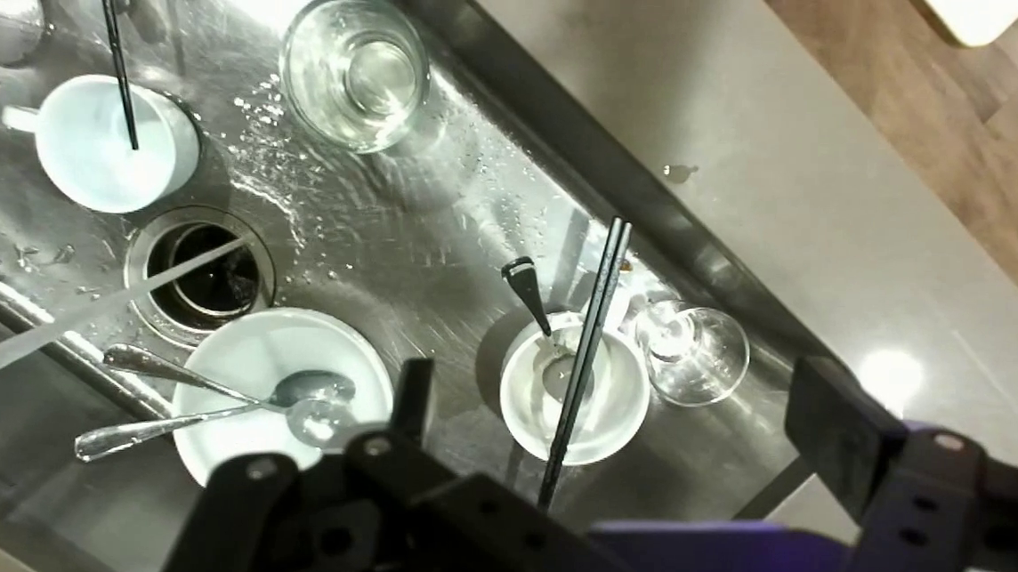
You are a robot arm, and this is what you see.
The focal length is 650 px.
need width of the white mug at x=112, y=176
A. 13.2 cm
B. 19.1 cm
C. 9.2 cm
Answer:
C.
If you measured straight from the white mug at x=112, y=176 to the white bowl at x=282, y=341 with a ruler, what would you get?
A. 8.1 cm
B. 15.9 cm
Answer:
B.
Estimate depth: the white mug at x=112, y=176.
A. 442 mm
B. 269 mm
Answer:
A.
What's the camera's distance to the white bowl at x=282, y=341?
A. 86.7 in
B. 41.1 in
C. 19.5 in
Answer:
C.
